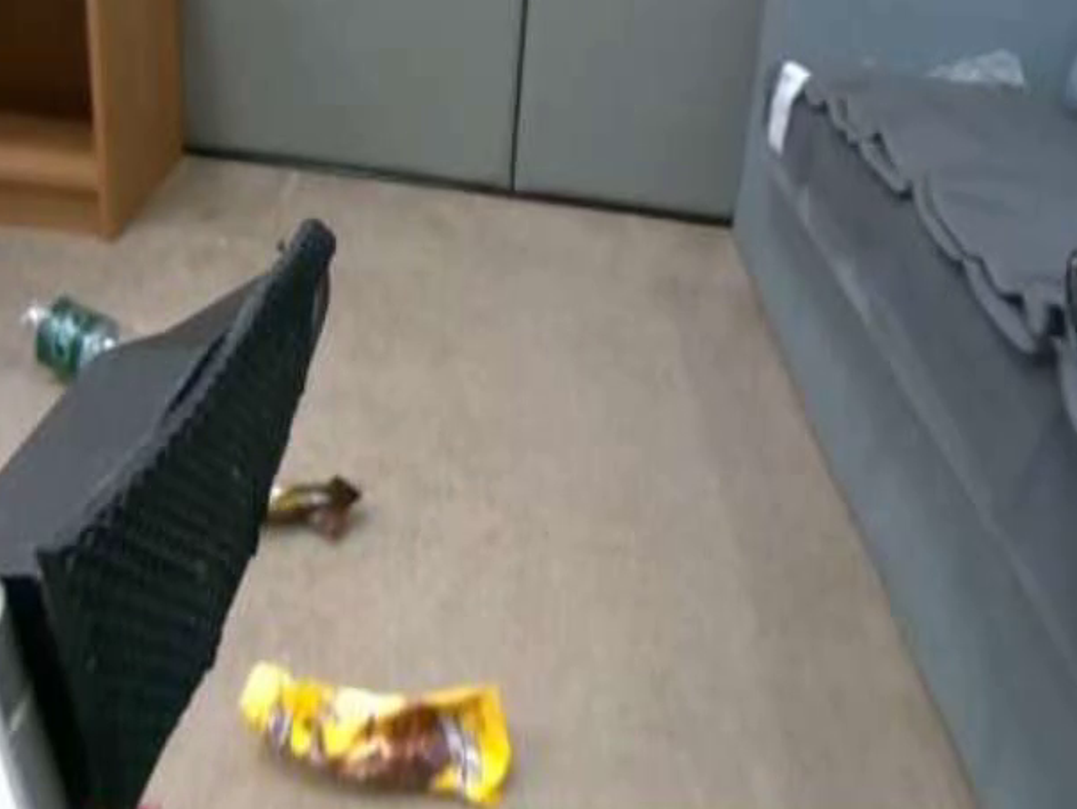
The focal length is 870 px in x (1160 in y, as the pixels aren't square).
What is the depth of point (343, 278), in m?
1.194
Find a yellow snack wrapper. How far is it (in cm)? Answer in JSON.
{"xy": [441, 740], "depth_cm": 60.4}
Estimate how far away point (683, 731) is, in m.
0.677
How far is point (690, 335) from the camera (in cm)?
123.0
